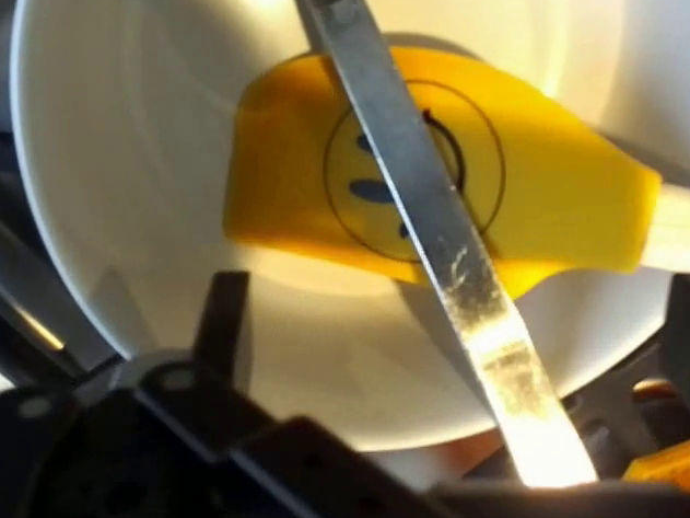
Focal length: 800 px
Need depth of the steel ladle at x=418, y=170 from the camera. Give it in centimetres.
approximately 20 centimetres
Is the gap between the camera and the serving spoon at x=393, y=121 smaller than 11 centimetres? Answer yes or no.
no
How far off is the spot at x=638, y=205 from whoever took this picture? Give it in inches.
approximately 7 inches
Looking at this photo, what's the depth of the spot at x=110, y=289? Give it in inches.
approximately 7 inches
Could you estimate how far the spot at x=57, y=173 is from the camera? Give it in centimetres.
approximately 16 centimetres
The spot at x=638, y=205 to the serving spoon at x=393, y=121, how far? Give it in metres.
approximately 0.06 metres
